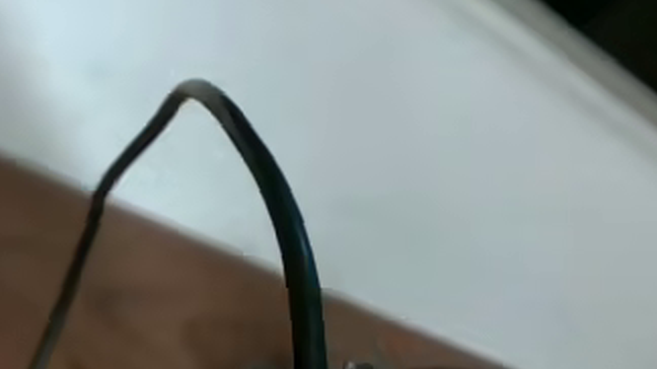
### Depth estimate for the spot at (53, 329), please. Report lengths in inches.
21.1 in.

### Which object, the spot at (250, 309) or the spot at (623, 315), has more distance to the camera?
The spot at (623, 315).

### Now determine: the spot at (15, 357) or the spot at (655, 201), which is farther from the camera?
The spot at (655, 201).

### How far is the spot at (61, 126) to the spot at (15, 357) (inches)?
7.5 in.

